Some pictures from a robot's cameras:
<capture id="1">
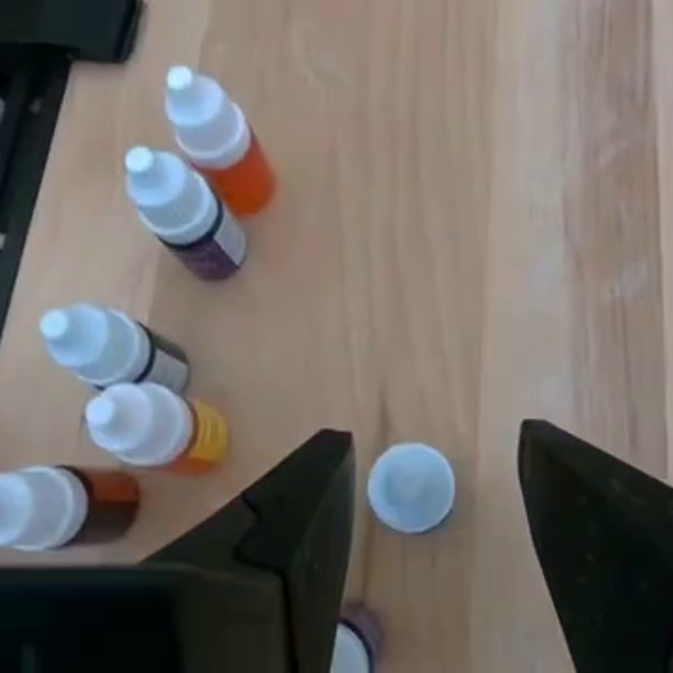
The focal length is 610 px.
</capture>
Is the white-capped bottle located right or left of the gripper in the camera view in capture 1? left
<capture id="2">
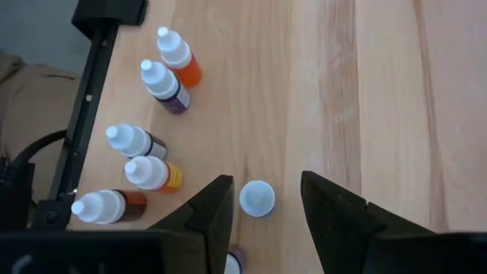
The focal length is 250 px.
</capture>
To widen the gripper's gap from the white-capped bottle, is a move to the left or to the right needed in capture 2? right
